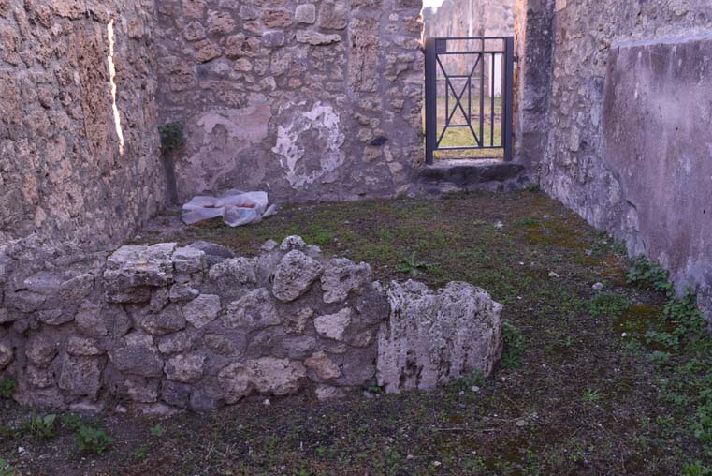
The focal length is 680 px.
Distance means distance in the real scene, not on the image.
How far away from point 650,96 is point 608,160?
0.85 m

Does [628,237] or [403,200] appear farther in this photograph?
[403,200]

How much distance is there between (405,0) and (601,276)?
324 cm

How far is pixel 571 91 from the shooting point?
5.93 meters

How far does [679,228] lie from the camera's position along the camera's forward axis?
12.6 ft

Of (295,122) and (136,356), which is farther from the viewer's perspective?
(295,122)

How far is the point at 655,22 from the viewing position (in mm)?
4285

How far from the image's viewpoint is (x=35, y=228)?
344 cm

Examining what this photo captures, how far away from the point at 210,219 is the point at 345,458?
12.1ft

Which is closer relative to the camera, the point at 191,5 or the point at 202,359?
the point at 202,359

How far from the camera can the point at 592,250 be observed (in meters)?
4.78

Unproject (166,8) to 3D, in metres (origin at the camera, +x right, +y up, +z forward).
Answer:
(-1.67, 2.01, 5.99)

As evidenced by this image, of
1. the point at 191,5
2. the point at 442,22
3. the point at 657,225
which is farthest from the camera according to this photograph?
the point at 442,22

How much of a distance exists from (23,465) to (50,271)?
0.80m

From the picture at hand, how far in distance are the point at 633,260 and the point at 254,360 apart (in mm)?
2774

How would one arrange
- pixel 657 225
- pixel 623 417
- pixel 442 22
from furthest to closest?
pixel 442 22 > pixel 657 225 > pixel 623 417

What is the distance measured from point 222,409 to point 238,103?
3.98 m

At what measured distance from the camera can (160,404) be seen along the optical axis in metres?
2.80

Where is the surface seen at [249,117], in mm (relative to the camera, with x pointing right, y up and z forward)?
(-984, 1104, 6268)

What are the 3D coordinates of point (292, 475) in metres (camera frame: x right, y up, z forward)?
(-0.23, -0.84, 2.38)

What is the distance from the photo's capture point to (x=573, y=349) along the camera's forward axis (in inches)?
129

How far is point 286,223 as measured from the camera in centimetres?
575

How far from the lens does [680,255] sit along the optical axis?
12.6 feet
